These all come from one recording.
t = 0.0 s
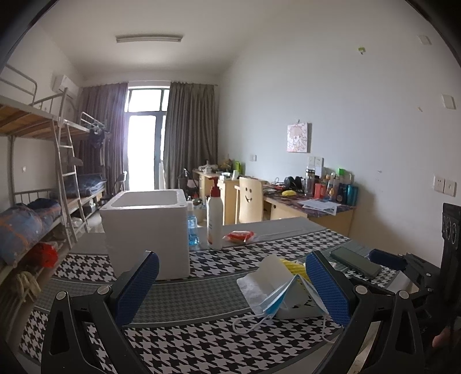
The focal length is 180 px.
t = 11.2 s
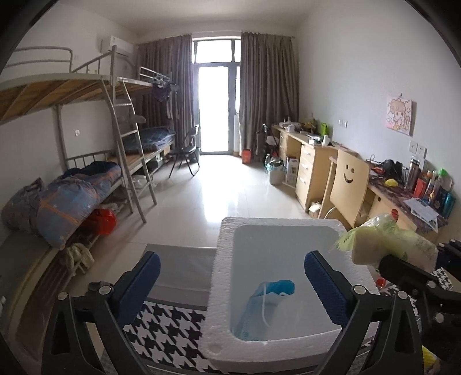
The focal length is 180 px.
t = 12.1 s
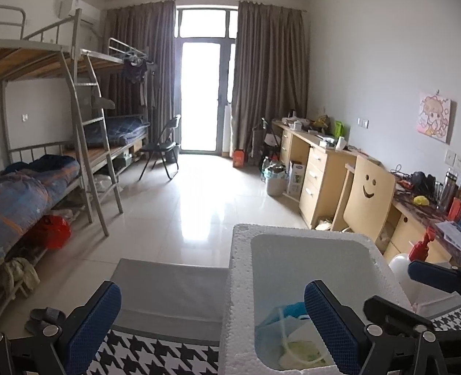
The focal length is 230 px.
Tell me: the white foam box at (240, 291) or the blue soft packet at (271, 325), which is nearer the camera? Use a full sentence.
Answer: When the white foam box at (240, 291) and the blue soft packet at (271, 325) are compared by distance to the camera, the closer is the white foam box.
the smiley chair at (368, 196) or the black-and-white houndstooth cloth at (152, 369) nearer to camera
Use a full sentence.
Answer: When the smiley chair at (368, 196) and the black-and-white houndstooth cloth at (152, 369) are compared by distance to the camera, the closer is the black-and-white houndstooth cloth.
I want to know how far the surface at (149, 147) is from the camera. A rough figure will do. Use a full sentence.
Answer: The surface at (149, 147) has a depth from the camera of 2814 mm.
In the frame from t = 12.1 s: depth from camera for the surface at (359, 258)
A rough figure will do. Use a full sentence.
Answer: Seen from the camera, the surface at (359, 258) lies at a depth of 225 mm.
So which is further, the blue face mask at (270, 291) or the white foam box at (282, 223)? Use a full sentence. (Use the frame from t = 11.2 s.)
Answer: Between the blue face mask at (270, 291) and the white foam box at (282, 223), the object deeper in the scene is the white foam box.
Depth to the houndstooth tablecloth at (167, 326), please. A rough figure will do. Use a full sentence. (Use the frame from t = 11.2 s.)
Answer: The range from the camera to the houndstooth tablecloth at (167, 326) is 230 mm.
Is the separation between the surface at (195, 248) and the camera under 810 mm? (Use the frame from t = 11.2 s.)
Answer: Yes
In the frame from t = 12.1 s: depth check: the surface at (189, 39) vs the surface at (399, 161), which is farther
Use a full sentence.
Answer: Ranking the surface at (189, 39) and the surface at (399, 161) by depth, the farther comes out as the surface at (189, 39).
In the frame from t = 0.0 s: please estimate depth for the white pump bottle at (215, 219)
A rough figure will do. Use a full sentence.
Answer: Measured from the camera, the white pump bottle at (215, 219) is 458 mm away.
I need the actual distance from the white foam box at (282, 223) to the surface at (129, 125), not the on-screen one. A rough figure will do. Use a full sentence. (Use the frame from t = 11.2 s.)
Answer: The white foam box at (282, 223) and the surface at (129, 125) sit about 1861 mm from each other.
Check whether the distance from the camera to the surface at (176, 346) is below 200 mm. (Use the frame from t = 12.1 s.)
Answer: No
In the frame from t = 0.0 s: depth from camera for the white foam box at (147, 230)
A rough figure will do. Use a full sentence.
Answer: The z-distance from the camera to the white foam box at (147, 230) is 292 mm.
